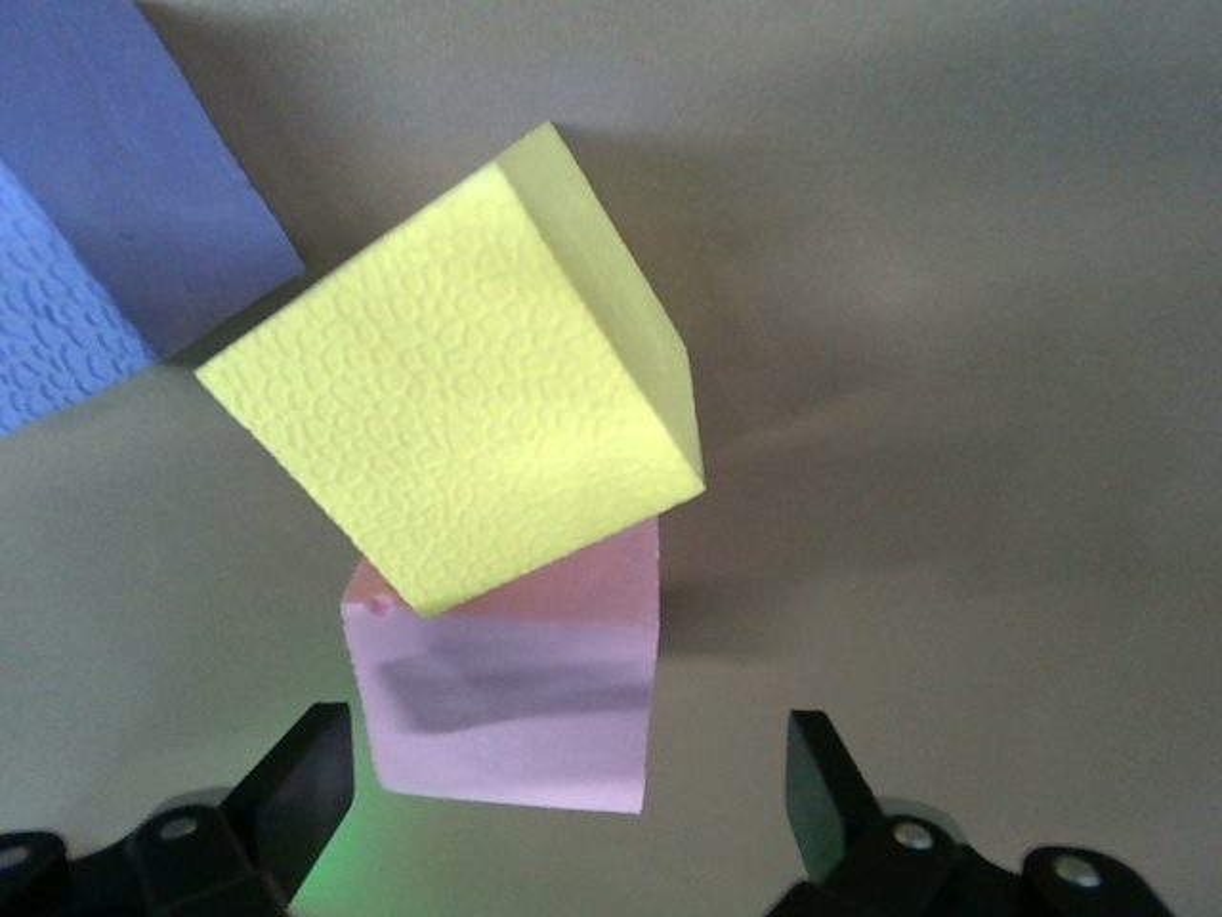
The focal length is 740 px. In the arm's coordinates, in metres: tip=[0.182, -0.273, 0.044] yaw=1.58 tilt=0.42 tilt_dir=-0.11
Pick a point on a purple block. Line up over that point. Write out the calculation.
Purple block: at (107, 134)
Going straight down, the gripper lands at: (570, 746)
Error right in the image: about -0.076 m
Error up in the image: about 0.124 m
Image right, in the arm's axes = (cos(yaw), sin(yaw)) = (cos(1.58), sin(1.58)) = (-0.009, 1.000)
Image up, in the arm's axes = (-sin(yaw), cos(yaw)) = (-1.000, -0.009)
Move = error right * image right + error up * image up = -0.076 * (-0.009, 1.000) + 0.124 * (-1.000, -0.009) = (-0.123, -0.077) m
Goal = tip + move = (0.182, -0.273) + (-0.123, -0.077) = (0.059, -0.350) m
Distance to move = sqrt((-0.123)^2 + (-0.077)^2) = 0.145 m
Lined up to begin with (within 0.02 m)? 0.145 >= 0.02, so no
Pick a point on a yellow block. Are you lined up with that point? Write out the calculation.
Yellow block: at (472, 392)
Going straight down, the gripper lands at: (570, 746)
Error right in the image: about -0.010 m
Error up in the image: about 0.089 m
Image right, in the arm's axes = (cos(yaw), sin(yaw)) = (cos(1.58), sin(1.58)) = (-0.009, 1.000)
Image up, in the arm's axes = (-sin(yaw), cos(yaw)) = (-1.000, -0.009)
Move = error right * image right + error up * image up = -0.010 * (-0.009, 1.000) + 0.089 * (-1.000, -0.009) = (-0.089, -0.011) m
Goal = tip + move = (0.182, -0.273) + (-0.089, -0.011) = (0.093, -0.284) m
Distance to move = sqrt((-0.089)^2 + (-0.011)^2) = 0.090 m
Lined up (within 0.02 m)? 0.090 >= 0.02, so no
